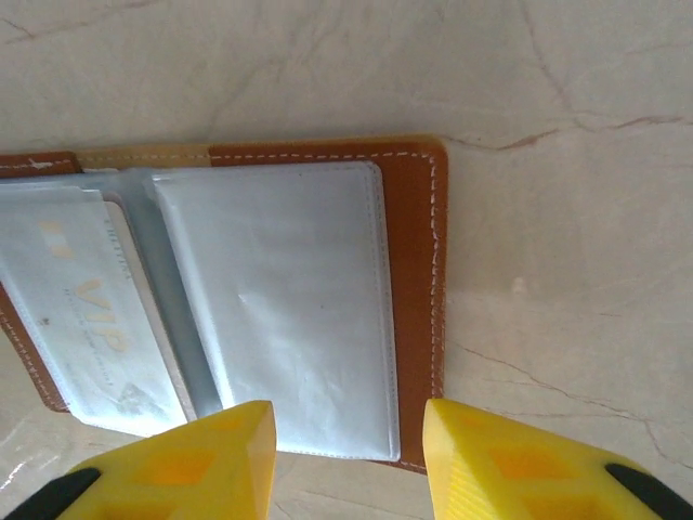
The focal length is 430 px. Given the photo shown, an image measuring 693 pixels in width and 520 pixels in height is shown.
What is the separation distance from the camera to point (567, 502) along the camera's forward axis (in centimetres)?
5.7

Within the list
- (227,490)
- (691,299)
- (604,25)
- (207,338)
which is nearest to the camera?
(227,490)

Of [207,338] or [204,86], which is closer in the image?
[204,86]

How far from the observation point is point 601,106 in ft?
0.289

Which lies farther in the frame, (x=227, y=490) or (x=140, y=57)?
(x=140, y=57)

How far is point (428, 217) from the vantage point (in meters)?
0.103

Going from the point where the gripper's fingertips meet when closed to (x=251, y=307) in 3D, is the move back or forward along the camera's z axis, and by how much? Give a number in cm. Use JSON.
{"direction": "forward", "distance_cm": 2.6}

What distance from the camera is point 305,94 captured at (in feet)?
0.329

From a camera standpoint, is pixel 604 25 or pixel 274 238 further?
pixel 274 238

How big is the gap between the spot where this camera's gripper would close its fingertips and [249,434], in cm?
2.6

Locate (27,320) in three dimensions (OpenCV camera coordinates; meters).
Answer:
(-0.107, 0.020, 0.143)

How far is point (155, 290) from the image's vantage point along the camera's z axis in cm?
12.5

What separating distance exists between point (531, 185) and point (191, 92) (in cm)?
8.6

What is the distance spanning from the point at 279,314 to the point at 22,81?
95 millimetres

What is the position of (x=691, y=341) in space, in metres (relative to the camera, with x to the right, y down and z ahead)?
(0.089, 0.020, 0.107)

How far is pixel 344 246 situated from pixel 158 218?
0.052m

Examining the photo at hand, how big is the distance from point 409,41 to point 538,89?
0.029 metres

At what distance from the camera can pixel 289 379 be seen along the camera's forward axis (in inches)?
5.03

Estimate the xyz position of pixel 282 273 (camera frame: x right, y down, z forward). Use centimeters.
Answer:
(-1.6, 0.3, 11.2)

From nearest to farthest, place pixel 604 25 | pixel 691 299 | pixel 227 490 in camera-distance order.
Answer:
pixel 227 490
pixel 604 25
pixel 691 299

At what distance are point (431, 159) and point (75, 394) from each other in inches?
5.98

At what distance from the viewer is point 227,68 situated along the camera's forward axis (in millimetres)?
101

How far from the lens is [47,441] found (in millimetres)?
196

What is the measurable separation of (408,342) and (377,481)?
0.071 m

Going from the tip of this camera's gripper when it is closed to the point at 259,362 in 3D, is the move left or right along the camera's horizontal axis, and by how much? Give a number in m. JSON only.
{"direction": "left", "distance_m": 0.026}

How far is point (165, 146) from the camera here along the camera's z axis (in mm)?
114

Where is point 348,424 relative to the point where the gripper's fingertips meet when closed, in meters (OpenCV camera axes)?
(0.001, 0.015, 0.038)
